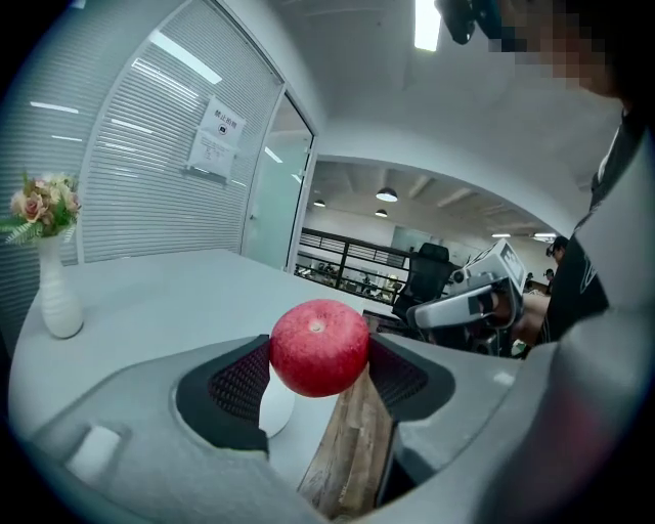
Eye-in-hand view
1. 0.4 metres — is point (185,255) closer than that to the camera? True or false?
false
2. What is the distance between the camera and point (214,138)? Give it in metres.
Around 0.69 metres.
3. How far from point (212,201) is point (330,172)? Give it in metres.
The distance is about 4.13 metres.
